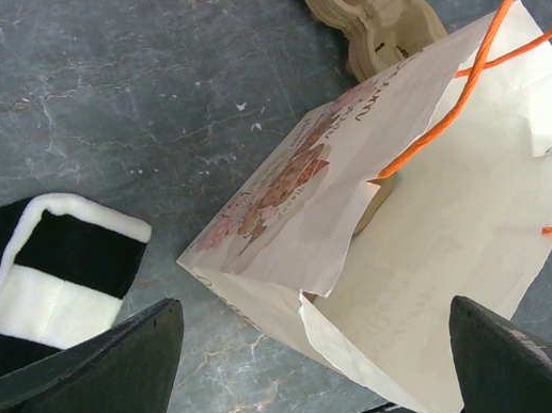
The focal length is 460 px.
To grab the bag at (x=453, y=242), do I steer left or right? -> right
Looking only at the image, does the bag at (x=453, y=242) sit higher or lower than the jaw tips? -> higher
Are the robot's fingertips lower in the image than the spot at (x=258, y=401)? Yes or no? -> no
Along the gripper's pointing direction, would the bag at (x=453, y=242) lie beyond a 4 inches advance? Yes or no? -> yes
